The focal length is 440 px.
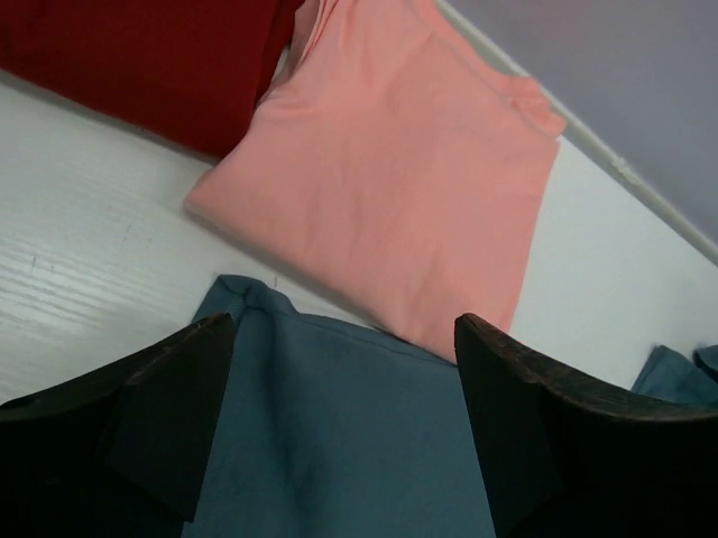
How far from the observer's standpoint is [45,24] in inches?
7.13

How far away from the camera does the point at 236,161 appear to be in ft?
0.713

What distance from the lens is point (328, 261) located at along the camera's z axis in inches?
9.46

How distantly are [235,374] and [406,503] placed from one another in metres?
0.138

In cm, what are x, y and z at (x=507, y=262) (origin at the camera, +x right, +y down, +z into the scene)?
(10.0, -0.9, 30.0)

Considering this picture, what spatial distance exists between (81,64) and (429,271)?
0.664 ft

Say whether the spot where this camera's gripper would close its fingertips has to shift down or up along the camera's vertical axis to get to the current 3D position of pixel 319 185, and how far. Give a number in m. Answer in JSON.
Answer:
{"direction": "up", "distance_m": 0.066}

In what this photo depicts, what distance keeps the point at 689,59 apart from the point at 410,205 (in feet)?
0.914

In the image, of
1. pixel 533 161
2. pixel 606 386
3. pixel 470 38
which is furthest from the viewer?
pixel 470 38

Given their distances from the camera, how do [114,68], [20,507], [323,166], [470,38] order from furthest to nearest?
1. [470,38]
2. [323,166]
3. [114,68]
4. [20,507]

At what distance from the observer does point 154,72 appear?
0.200 m

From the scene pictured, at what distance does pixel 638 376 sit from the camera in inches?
16.69

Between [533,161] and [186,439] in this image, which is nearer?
[186,439]

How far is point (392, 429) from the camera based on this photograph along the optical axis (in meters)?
0.274

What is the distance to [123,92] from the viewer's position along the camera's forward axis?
0.657 ft

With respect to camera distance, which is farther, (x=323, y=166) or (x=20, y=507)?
(x=323, y=166)

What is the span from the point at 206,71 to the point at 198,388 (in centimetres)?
16.0

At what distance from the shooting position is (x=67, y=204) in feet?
0.683

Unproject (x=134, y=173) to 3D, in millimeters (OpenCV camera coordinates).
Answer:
(-117, -53, 224)

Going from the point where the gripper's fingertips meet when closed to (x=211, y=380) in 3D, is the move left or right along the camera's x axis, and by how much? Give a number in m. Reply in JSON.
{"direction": "left", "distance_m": 0.040}

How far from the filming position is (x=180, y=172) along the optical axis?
0.236 m

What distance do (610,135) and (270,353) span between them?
41.2 cm

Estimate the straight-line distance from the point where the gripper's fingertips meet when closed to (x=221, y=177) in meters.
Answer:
0.110

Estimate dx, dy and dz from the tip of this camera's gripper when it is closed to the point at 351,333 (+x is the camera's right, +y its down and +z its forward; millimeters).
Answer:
(0, 19, 115)

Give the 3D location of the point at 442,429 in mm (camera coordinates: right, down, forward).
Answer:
(54, 104, 296)

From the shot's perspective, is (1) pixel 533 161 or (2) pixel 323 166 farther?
(1) pixel 533 161

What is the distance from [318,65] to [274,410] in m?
0.195
